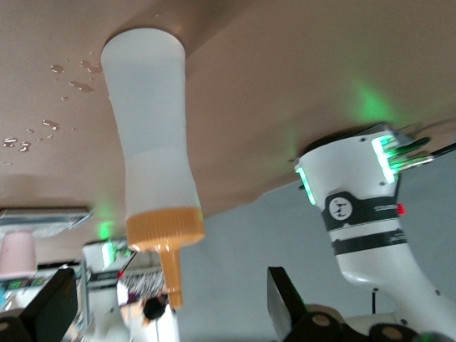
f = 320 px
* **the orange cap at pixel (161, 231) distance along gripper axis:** 4 cm
